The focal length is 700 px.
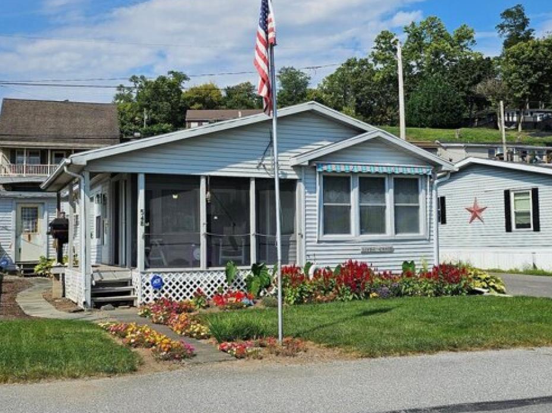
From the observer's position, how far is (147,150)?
14.9m

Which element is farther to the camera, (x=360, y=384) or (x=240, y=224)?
(x=240, y=224)

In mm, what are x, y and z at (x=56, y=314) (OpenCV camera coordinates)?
(-4266, 2091, 13736)

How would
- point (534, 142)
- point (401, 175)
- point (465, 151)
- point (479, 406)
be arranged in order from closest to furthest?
point (479, 406) < point (401, 175) < point (465, 151) < point (534, 142)

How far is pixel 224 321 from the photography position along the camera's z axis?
10.1 metres

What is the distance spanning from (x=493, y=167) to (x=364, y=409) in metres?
21.1

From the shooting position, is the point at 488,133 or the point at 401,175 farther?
the point at 488,133

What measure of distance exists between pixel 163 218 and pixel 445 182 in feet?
51.3

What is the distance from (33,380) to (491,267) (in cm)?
2144

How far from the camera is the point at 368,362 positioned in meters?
8.62

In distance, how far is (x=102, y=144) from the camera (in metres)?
51.6

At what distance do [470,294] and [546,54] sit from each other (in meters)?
61.3

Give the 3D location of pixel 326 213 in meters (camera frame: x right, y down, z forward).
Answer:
(1.20, 0.17, 16.70)

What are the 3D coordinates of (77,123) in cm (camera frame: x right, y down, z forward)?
(-1449, -608, 5121)

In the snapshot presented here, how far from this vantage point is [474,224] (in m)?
26.9

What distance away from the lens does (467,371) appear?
8.07 meters

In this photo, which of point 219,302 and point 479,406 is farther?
point 219,302

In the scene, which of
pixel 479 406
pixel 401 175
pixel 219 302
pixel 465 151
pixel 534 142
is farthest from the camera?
pixel 534 142

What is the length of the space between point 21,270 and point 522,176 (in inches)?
740

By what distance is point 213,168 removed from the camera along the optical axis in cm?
1562

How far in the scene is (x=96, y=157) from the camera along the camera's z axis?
14113 mm

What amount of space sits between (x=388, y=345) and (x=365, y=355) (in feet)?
1.63

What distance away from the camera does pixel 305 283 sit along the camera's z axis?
47.6 ft
